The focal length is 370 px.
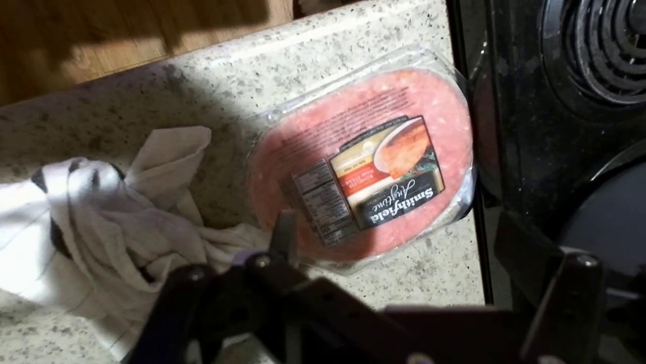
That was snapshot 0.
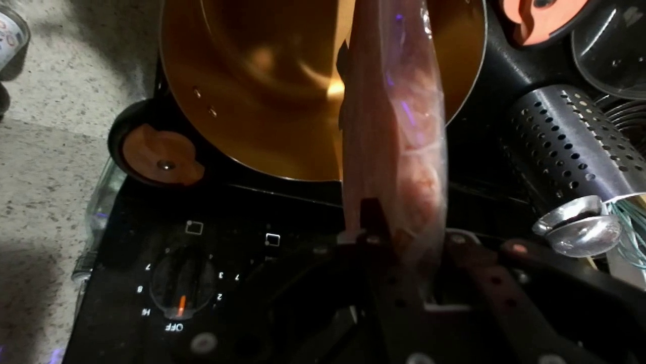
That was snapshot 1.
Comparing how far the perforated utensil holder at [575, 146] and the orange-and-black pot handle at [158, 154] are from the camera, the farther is the perforated utensil holder.
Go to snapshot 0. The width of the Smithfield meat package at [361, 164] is 22.0 cm.
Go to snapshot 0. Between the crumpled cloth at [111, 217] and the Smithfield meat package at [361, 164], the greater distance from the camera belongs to the Smithfield meat package.
